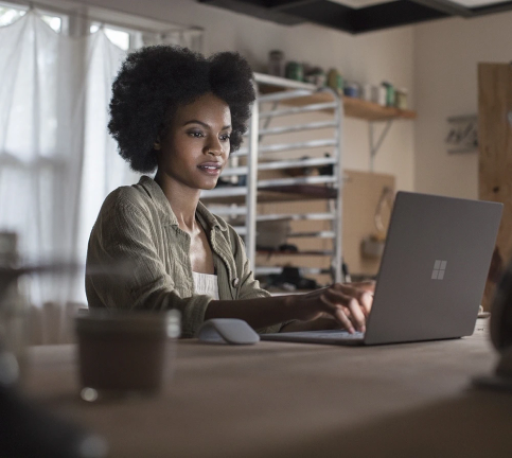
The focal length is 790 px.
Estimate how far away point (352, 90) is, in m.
5.039
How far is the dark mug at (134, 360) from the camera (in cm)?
60.6
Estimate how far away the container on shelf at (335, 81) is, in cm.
495.7
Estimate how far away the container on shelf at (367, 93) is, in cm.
519.3
